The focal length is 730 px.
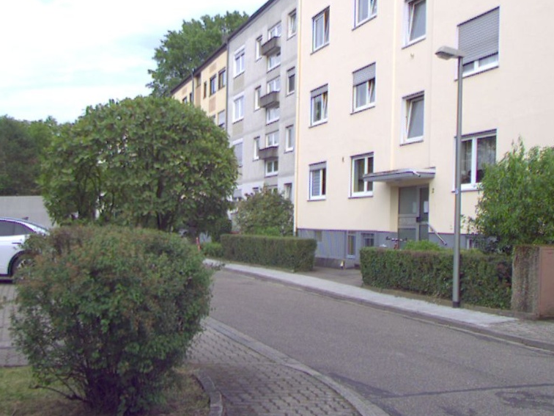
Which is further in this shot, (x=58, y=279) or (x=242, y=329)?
(x=242, y=329)

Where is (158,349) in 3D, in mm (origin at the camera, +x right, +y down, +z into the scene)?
(-1409, 1615, 8476)

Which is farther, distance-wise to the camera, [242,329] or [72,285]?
[242,329]

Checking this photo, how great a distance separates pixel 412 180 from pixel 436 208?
5.00 feet

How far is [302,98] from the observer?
29464 mm

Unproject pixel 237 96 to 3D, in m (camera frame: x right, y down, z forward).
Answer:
(-2.53, -6.62, 45.42)

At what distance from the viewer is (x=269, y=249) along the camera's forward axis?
23.5 metres

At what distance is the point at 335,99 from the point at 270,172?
13.4 metres

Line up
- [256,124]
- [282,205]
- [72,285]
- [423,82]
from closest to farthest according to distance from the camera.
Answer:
[72,285] < [423,82] < [282,205] < [256,124]

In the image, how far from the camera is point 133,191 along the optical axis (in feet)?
20.6

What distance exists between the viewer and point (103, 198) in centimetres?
742

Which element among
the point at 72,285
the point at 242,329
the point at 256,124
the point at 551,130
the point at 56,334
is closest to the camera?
the point at 72,285

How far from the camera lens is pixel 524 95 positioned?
54.8 ft

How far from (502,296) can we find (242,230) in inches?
738

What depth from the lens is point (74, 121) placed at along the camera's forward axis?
658cm

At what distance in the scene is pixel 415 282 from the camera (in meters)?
15.1

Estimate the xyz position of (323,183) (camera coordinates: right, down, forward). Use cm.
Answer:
(183, -97, 2982)

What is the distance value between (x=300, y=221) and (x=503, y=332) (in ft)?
61.1

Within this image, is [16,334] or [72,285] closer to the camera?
[72,285]

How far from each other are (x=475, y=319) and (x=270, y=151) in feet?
88.2

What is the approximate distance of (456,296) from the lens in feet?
44.1

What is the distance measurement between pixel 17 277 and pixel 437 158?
16.7 metres

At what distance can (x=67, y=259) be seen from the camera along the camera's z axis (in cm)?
466
